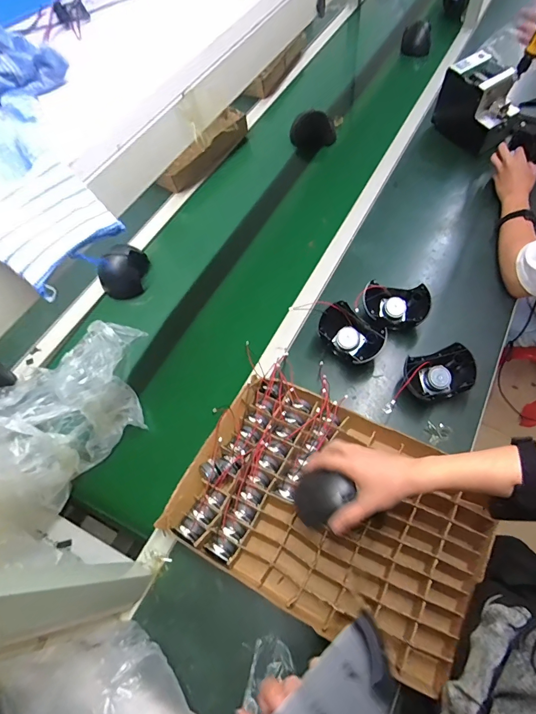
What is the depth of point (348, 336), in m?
0.70
